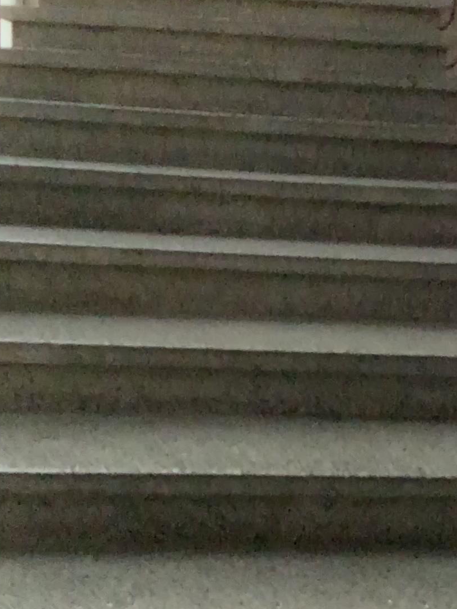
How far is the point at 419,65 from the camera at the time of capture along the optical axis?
302 cm

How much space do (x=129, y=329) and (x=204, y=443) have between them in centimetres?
34

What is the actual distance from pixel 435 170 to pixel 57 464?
5.14 feet

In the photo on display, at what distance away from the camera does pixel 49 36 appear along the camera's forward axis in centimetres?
319

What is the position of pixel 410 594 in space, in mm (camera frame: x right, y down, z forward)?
(311, 497, 1468)

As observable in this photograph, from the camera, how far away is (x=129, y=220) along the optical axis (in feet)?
7.71

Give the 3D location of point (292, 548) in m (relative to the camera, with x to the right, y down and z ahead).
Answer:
(0.12, 0.46, 1.63)

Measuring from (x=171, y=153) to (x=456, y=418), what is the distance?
3.91 feet

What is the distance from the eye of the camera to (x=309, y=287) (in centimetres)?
216

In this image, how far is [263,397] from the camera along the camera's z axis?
1.88 metres

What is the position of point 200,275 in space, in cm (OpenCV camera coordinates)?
(-7, -7, 217)

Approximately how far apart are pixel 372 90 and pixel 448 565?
1.75 m

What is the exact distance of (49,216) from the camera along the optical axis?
2344 mm

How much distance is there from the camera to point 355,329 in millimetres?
2098

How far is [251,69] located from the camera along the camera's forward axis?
9.82 feet

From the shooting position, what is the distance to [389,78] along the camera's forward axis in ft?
9.67

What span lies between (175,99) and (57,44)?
57 cm

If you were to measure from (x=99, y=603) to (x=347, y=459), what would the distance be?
0.53m
